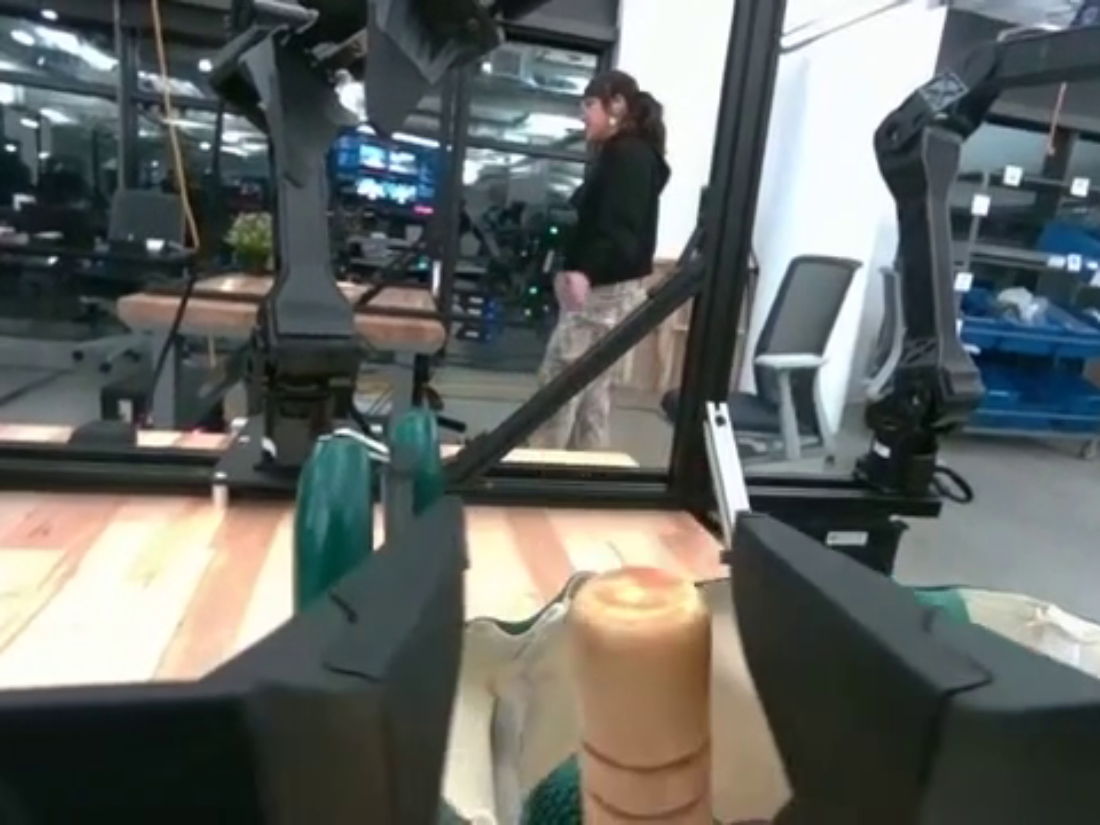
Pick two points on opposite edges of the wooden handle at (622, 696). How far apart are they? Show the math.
Actual size ≈ 1.6 cm
Opposite edges: (578, 696), (706, 696)
Apparent size = 706 − 578 = 128 px
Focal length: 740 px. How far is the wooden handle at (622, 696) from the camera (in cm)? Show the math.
Distance = focal length × actual size / apparent size = 740 × 1.6 / 128 = 9.2 cm
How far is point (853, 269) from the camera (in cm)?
261.2
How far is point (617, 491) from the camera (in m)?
0.712
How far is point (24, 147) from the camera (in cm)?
411.5
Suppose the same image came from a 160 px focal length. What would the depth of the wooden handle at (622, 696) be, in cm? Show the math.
Distance = focal length × actual size / apparent size = 160 × 1.6 / 128 = 2.0 cm
